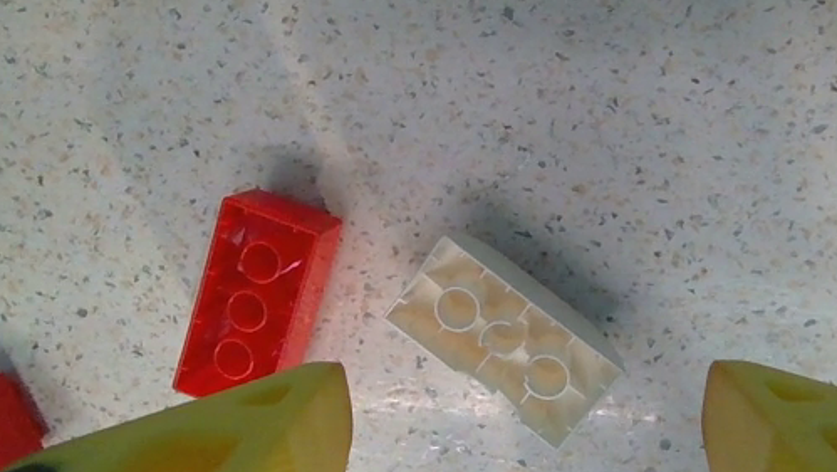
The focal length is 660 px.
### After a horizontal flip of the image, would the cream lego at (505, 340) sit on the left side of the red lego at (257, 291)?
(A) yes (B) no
(A) yes

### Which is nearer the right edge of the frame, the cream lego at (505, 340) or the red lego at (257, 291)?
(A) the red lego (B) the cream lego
(B) the cream lego

